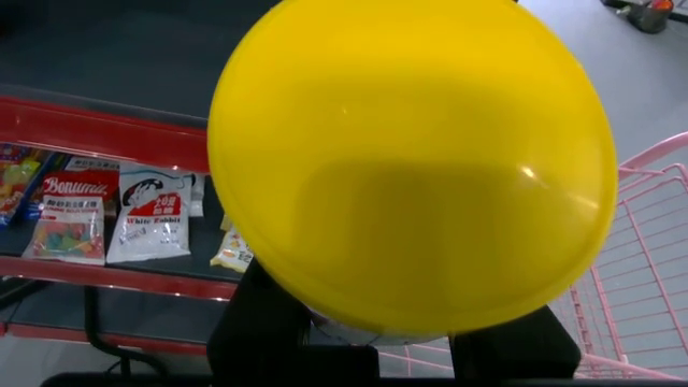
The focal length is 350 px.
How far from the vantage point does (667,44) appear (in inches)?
99.45

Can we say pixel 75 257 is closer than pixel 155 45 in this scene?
No

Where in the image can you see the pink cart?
[644,268]

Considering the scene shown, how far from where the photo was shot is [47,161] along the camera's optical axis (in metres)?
0.661

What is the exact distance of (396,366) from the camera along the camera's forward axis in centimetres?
100.4

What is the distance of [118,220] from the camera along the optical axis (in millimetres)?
625

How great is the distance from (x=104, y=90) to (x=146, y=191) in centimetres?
40.1

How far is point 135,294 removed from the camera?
3.107 ft

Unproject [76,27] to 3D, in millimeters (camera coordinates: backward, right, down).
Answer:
(-327, -246, -155)

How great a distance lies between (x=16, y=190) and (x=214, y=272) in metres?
0.375

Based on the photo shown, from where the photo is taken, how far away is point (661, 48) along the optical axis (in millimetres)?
2480

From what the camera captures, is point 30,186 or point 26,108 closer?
point 26,108

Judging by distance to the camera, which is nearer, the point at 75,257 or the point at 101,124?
the point at 101,124

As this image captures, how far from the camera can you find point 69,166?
0.667 m

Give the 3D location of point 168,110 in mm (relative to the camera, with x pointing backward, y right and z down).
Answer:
(-287, -141, -68)

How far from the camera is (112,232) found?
63.1 centimetres

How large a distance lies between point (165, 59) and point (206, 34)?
56 millimetres

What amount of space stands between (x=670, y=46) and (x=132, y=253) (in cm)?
352.0
